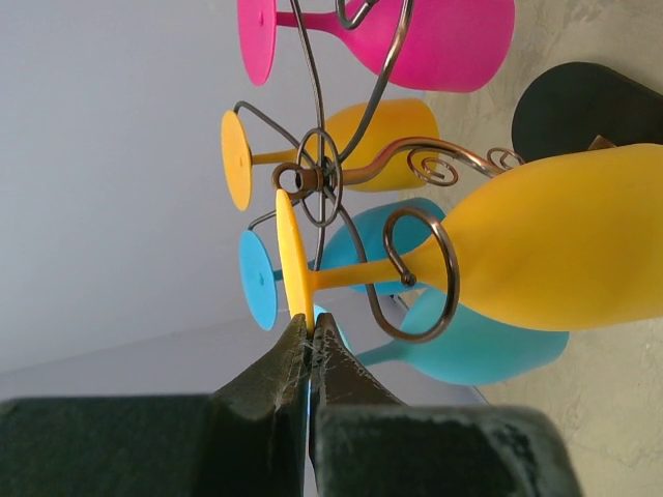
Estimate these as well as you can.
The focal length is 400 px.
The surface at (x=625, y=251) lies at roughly 150 millimeters from the camera.
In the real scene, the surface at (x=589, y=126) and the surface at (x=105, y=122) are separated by 522 millimeters, point to point.
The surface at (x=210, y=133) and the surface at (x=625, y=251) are 490 millimeters apart.
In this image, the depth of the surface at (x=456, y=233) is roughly 159 millimeters.
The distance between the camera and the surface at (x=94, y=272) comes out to 565 millimeters.
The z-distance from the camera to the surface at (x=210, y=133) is 526 millimeters.
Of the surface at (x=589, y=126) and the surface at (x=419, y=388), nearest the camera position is the surface at (x=589, y=126).
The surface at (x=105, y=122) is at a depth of 467 millimeters.
